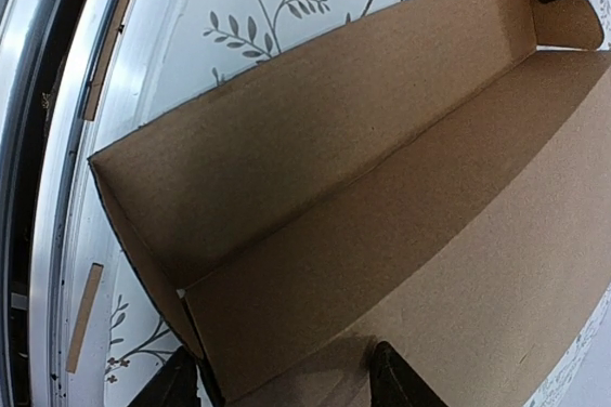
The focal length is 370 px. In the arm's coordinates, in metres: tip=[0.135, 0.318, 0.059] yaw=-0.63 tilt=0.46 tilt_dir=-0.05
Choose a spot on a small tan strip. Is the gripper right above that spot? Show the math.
Small tan strip: at (95, 272)
Spot straight below the gripper: (283, 363)
Gap right in the image ≈ -0.054 m
Gap up in the image ≈ 0.006 m
Image right, in the arm's axes = (cos(yaw), sin(yaw)) = (cos(-0.63), sin(-0.63)) = (0.808, -0.589)
Image up, in the arm's axes = (-sin(yaw), cos(yaw)) = (0.589, 0.808)
Move = gap right · image right + gap up · image up = -0.054 · (0.808, -0.589) + 0.006 · (0.589, 0.808) = (-0.040, 0.037) m
Target = tip + move = (0.135, 0.318) + (-0.040, 0.037) = (0.095, 0.355) m
Distance to move = √((-0.040)² + 0.037²) = 0.054 m
Lined up (within 0.02 m)? 0.054 ≥ 0.02, so no
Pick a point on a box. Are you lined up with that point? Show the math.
Box: at (403, 182)
Spot straight below the gripper: (283, 363)
Gap right in the image ≈ 0.062 m
Gap up in the image ≈ 0.039 m
Image right, in the arm's axes = (cos(yaw), sin(yaw)) = (cos(-0.63), sin(-0.63)) = (0.808, -0.589)
Image up, in the arm's axes = (-sin(yaw), cos(yaw)) = (0.589, 0.808)
Move = gap right · image right + gap up · image up = 0.062 · (0.808, -0.589) + 0.039 · (0.589, 0.808) = (0.073, -0.005) m
Target = tip + move = (0.135, 0.318) + (0.073, -0.005) = (0.208, 0.313) m
Distance to move = √(0.073² + (-0.005)²) = 0.073 m
Lined up (within 0.02 m)? 0.073 ≥ 0.02, so no
